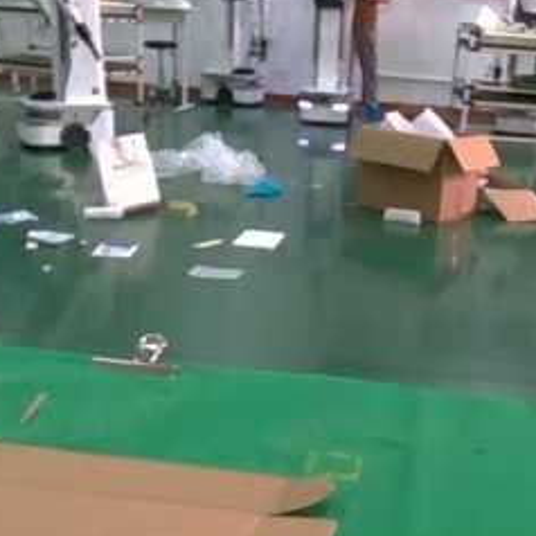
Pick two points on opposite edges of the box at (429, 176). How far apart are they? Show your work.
Real span ~ 57.0 cm
Endpoints: (358, 168), (479, 182)
Apparent span = sqrt((479 - 358)**2 + (182 - 168)**2) = 122 px
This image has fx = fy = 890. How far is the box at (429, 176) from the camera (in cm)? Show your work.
Depth = focal length * real span / apparent span = 890 * 57.0 / 122 = 415.8 cm
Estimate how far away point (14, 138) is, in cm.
482.7
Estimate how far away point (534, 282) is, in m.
3.419
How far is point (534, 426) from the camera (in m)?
0.701
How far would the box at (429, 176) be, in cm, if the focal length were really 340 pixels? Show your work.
Depth = focal length * real span / apparent span = 340 * 57.0 / 122 = 158.9 cm
